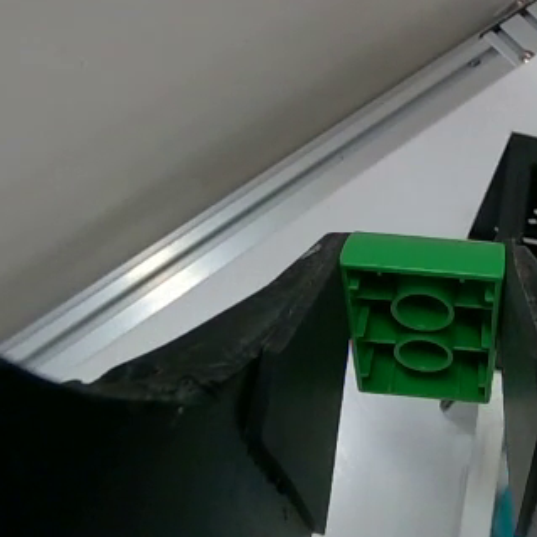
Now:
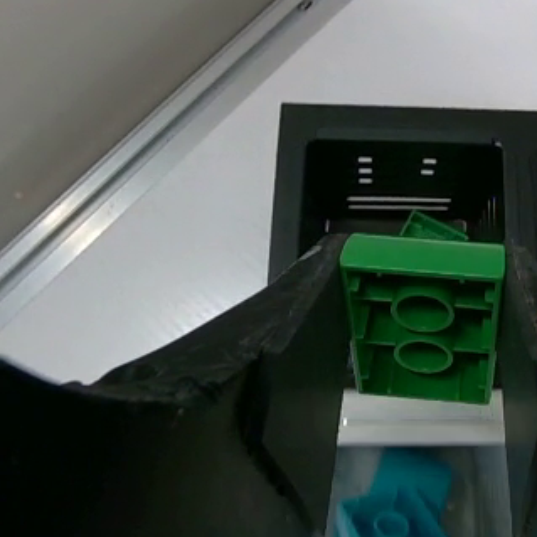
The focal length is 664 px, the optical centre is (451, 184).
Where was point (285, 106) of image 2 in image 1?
[513, 135]
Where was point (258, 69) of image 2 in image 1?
[429, 110]
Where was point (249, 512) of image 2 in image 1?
on the gripper
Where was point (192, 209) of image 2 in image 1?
[364, 219]
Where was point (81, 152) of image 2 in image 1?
[268, 153]
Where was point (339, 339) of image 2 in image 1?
on the gripper
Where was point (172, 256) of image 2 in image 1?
hidden
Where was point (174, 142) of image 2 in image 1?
[350, 159]
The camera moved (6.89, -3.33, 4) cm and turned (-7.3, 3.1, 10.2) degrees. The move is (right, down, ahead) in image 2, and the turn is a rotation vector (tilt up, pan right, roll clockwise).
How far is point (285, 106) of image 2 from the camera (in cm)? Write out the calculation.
In image 1: (513, 135)
Lens distortion: small
Without the rotation = (513, 135) rotated by (7.3, -3.1, -10.2) degrees = (460, 42)
Disparity in x = 460 - 285 = 175 px
Pixels from centre = 460 - 451 = 9 px
Depth = (focal length * move right - pixels from centre * move ahead) / disparity = (664 * 6.89 - 9 * 4) / 175 = (4574.96 - 36) / 175 = 4538.96 / 175 = 25.9 cm
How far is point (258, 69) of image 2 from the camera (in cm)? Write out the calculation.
In image 1: (429, 110)
Lens distortion: small
Without the rotation = (429, 110) rotated by (7.3, -3.1, -10.2) degrees = (371, 31)
Disparity in x = 371 - 258 = 113 px
Pixels from centre = 371 - 451 = -80 px
Depth = (focal length * move right - pixels from centre * move ahead) / disparity = (664 * 6.89 - (-80) * 4) / 113 = (4574.96 - (-320)) / 113 = 4894.96 / 113 = 43.3 cm
